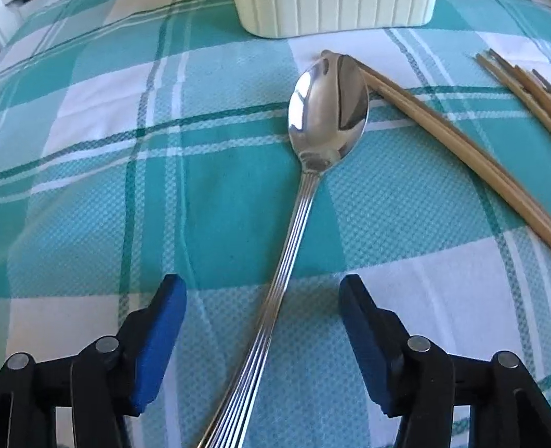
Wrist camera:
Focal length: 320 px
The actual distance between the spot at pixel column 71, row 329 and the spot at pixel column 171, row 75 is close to 166 mm.
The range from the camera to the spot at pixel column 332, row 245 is 136 mm.
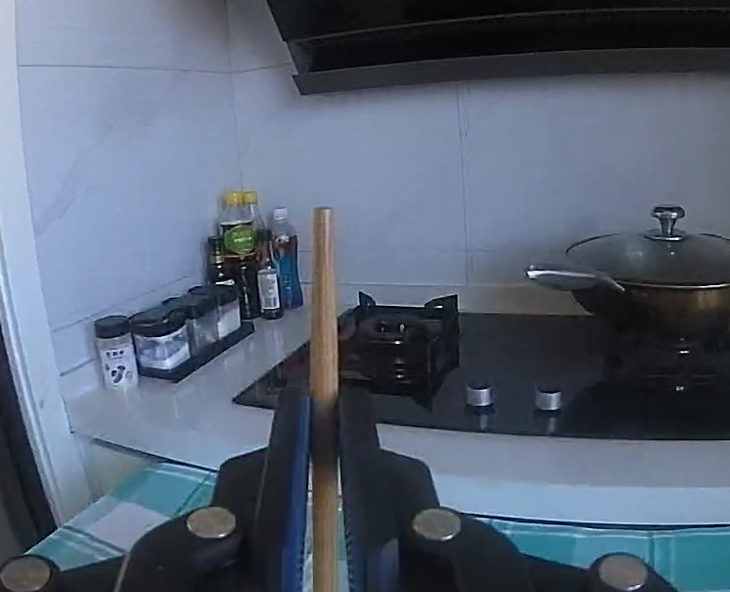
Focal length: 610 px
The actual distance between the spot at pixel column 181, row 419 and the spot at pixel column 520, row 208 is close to 706 mm.
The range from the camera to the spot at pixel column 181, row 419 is 774 mm.
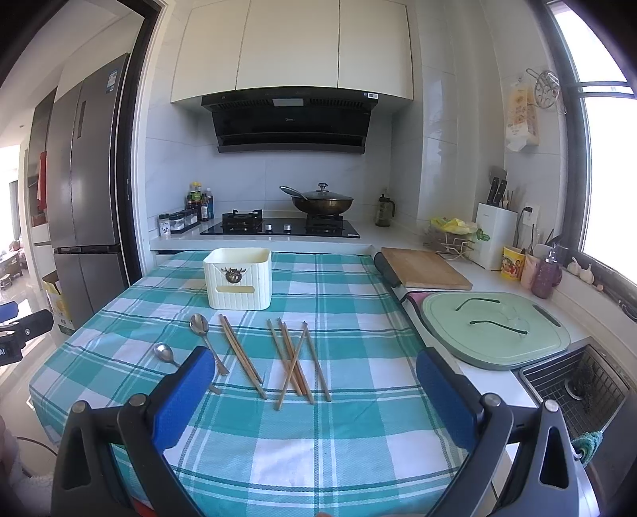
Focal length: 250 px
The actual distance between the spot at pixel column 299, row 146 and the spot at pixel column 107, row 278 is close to 1333 mm.
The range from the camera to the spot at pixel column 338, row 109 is 1096 mm.
